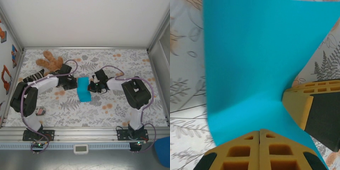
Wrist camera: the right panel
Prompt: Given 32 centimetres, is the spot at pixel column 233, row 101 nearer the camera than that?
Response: yes

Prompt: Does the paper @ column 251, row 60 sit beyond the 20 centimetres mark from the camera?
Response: no

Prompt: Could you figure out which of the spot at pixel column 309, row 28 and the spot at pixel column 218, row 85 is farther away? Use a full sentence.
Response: When the spot at pixel column 309, row 28 and the spot at pixel column 218, row 85 are compared by camera distance, the farther is the spot at pixel column 309, row 28.

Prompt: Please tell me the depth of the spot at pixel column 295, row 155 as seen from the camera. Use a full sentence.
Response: The estimated depth of the spot at pixel column 295, row 155 from the camera is 6.0 centimetres.

